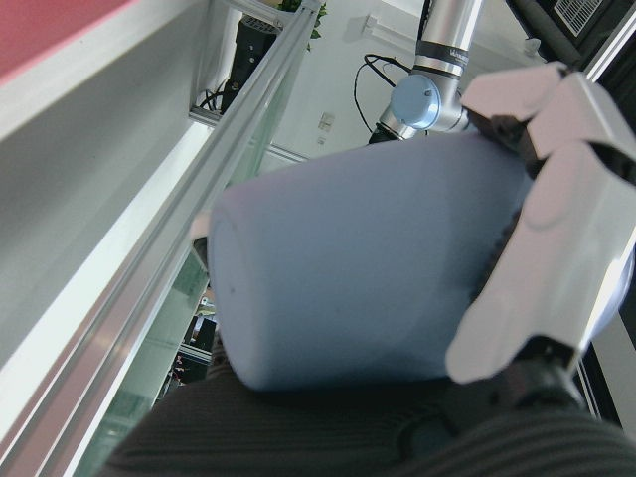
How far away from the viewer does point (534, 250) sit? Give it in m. Roughly 0.067 m
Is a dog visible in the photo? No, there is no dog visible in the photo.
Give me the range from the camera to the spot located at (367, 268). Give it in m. Roughly 0.071 m
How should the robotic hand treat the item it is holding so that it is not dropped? Maintain a steady, gentle grip.
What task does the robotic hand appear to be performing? Grasping a pale blue object.
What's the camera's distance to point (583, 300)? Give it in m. Roughly 0.063 m
